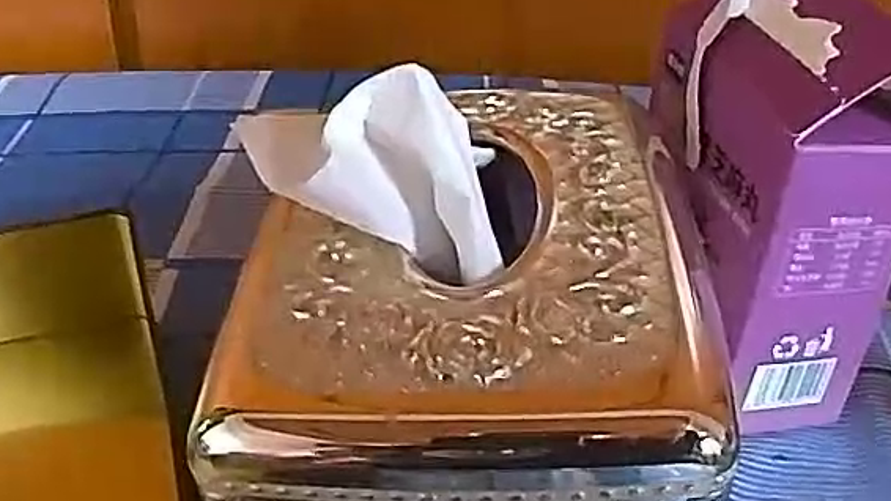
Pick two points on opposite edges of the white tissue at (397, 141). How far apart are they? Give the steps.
True size ≈ 4.0 cm
Edges: (353, 227), (431, 75)
Apparent size = sqrt((431 - 353)^2 + (227 - 75)^2) = 171 px
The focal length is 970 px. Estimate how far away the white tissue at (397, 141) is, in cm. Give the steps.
Depth = focal length * true size / apparent size = 970 * 4.0 / 171 = 22.7 cm
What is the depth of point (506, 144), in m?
0.271
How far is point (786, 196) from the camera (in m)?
0.258
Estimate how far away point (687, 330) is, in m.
0.202
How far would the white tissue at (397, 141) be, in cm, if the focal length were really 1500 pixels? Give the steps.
Depth = focal length * true size / apparent size = 1500 * 4.0 / 171 = 35.1 cm
